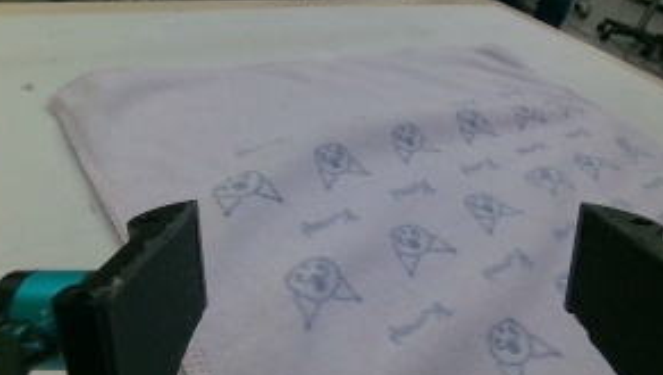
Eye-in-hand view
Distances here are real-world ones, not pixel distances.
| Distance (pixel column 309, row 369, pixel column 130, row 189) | 108 mm |
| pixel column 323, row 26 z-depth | 409 mm |
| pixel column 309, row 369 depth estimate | 156 mm |
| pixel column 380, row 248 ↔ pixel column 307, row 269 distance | 35 mm |
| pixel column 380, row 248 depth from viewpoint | 207 mm |
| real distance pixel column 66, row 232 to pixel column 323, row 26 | 288 mm |
